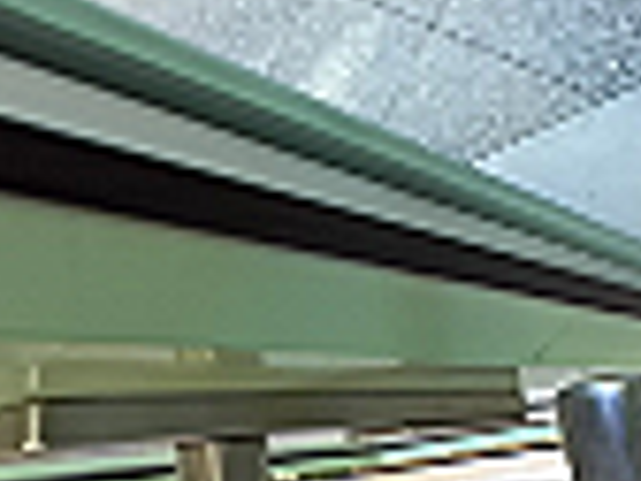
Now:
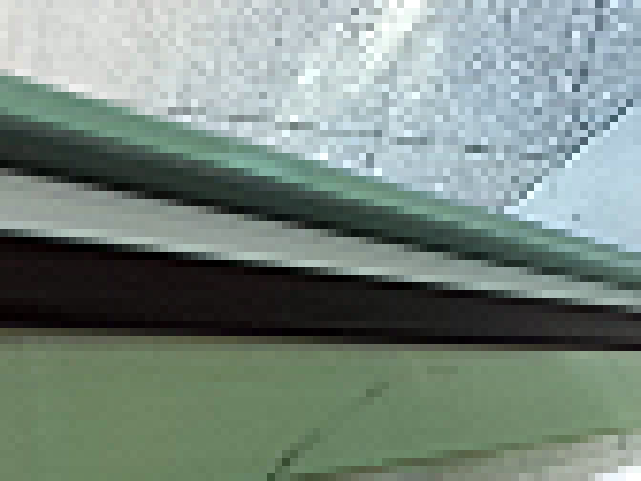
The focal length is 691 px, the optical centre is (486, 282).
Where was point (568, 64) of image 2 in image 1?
[631, 10]
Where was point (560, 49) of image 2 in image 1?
out of view
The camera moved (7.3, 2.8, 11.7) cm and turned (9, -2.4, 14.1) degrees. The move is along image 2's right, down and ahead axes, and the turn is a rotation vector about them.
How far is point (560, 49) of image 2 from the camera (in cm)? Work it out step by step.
In image 1: out of view, so can't triangulate
Depth ≈ 117.1 cm
